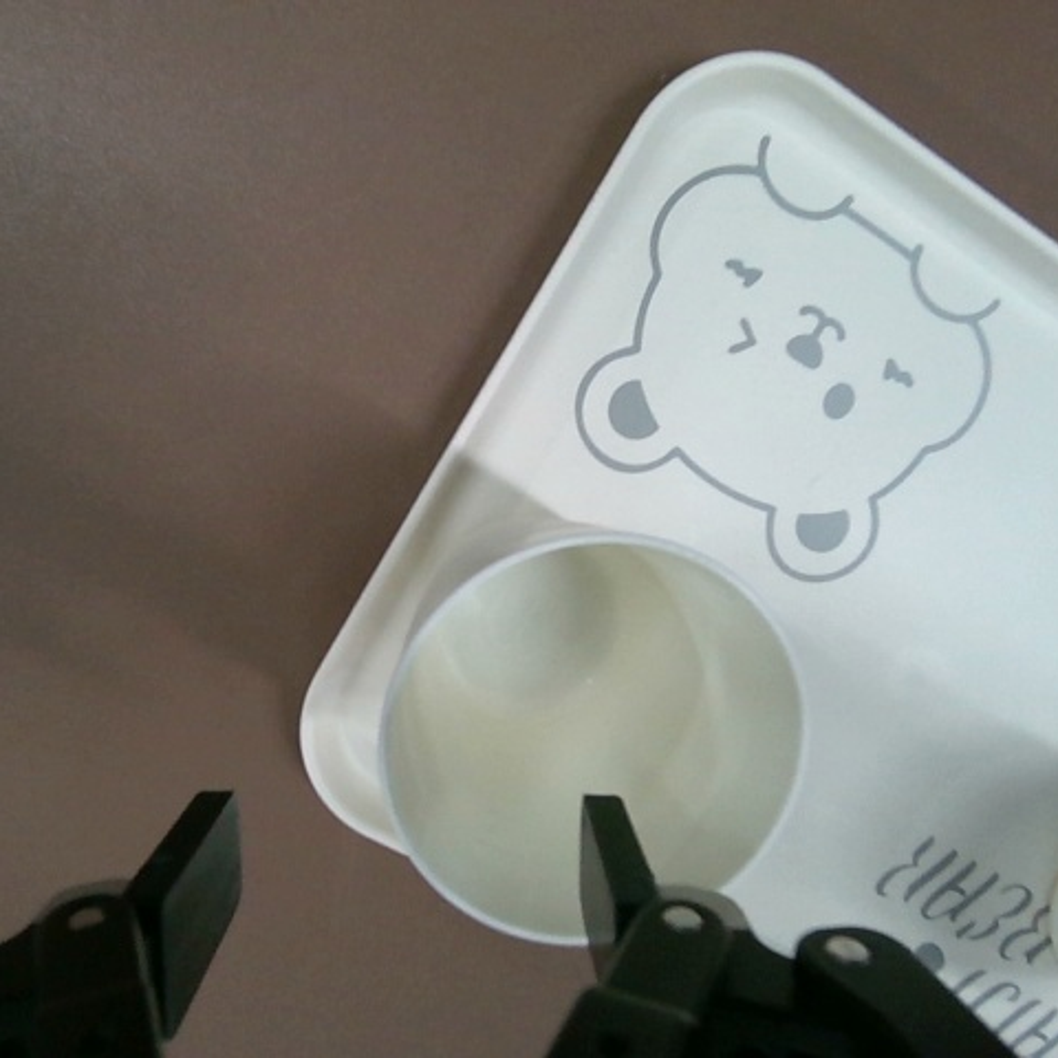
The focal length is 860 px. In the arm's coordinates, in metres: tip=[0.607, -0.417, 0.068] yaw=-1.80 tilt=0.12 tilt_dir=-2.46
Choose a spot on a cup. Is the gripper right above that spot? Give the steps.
Cup: at (598, 662)
Where the gripper would land: (407, 861)
Error right in the picture ~ 0.054 m
Error up in the picture ~ 0.017 m
Picture right, in the arm's axes = (cos(yaw), sin(yaw)) = (cos(-1.80), sin(-1.80)) = (-0.227, -0.974)
Picture up, in the arm's axes = (-sin(yaw), cos(yaw)) = (0.974, -0.227)
Move = error right * picture right + error up * picture up = 0.054 * (-0.227, -0.974) + 0.017 * (0.974, -0.227) = (0.004, -0.056) m
New position = tip + move = (0.607, -0.417) + (0.004, -0.056) = (0.611, -0.473) m
Distance to move = sqrt(0.004**2 + (-0.056)**2) = 0.056 m
Lined up (within 0.02 m)? 0.056 >= 0.02, so no
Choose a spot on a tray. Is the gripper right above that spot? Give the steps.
Tray: at (799, 358)
Where the gripper would land: (407, 861)
Error right in the picture ~ 0.107 m
Error up in the picture ~ 0.097 m
Picture right, in the arm's axes = (cos(yaw), sin(yaw)) = (cos(-1.80), sin(-1.80)) = (-0.227, -0.974)
Picture up, in the arm's axes = (-sin(yaw), cos(yaw)) = (0.974, -0.227)
Move = error right * picture right + error up * picture up = 0.107 * (-0.227, -0.974) + 0.097 * (0.974, -0.227) = (0.070, -0.126) m
New position = tip + move = (0.607, -0.417) + (0.070, -0.126) = (0.677, -0.543) m
Distance to move = sqrt(0.070**2 + (-0.126)**2) = 0.144 m
Lined up (within 0.02 m)? 0.144 >= 0.02, so no
